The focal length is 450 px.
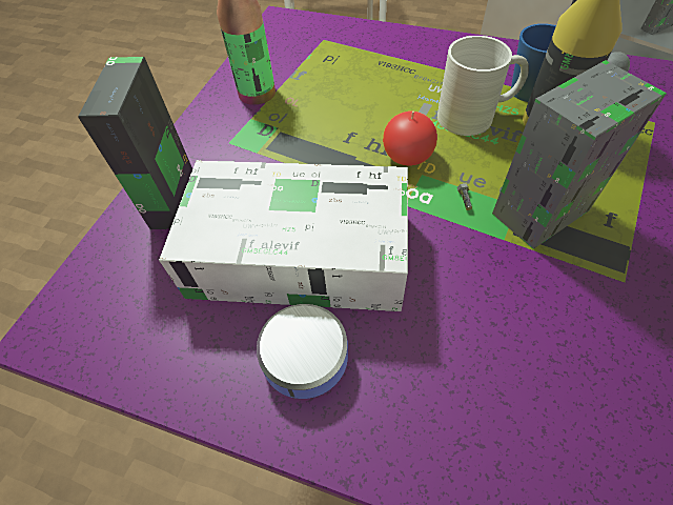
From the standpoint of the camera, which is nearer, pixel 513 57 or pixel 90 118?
pixel 90 118

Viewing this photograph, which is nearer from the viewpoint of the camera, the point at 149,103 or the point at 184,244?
the point at 184,244

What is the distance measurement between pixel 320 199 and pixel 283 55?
39.8 cm

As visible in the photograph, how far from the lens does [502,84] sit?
1.843ft

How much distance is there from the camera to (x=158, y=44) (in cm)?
236.8

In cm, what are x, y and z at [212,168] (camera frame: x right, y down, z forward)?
(-13.5, -9.1, 48.8)

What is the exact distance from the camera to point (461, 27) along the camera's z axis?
91.78 inches

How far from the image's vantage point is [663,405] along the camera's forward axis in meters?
0.402

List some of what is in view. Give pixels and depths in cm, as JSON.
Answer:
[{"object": "can", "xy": [303, 350], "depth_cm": 41.0}, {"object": "box", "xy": [572, 149], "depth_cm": 39.3}, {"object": "mug", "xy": [476, 87], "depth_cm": 54.9}]

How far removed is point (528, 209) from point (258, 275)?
0.957ft

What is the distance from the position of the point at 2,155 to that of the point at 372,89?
6.430 feet

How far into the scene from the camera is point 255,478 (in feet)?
3.854

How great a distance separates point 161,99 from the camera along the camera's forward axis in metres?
0.492

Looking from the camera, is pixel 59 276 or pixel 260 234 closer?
pixel 260 234

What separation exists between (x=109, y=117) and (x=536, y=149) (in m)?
0.397

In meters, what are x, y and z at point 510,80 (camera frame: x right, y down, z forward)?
(0.263, -0.259, 0.675)

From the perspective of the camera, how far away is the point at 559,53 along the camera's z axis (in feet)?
1.698

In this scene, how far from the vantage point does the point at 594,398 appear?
40.9 centimetres
